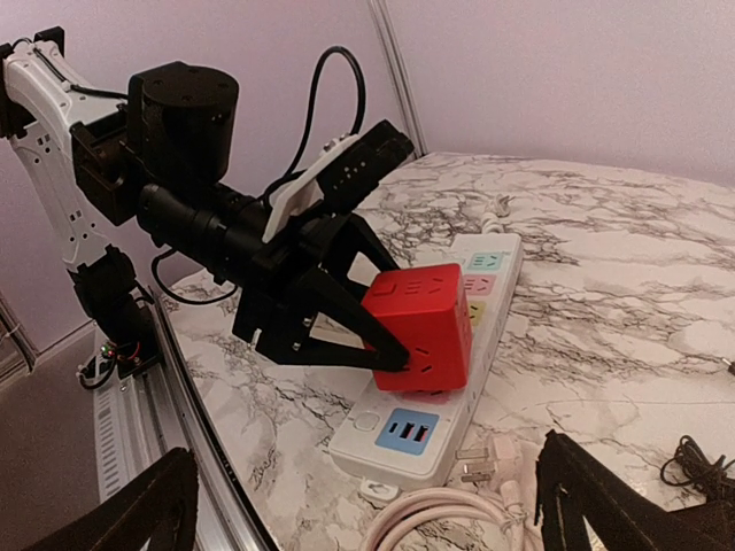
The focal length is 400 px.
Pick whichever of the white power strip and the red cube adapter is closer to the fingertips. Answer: Should be the red cube adapter.
